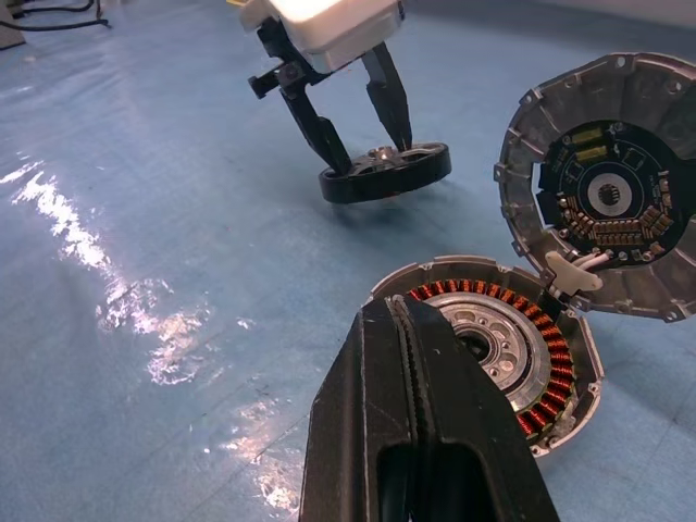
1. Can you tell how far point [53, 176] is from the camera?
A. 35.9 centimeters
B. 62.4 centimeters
A. 35.9 centimeters
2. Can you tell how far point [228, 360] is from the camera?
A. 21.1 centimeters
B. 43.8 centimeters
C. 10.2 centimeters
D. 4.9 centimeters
A. 21.1 centimeters
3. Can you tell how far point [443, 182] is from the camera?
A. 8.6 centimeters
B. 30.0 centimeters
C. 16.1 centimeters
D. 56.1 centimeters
B. 30.0 centimeters
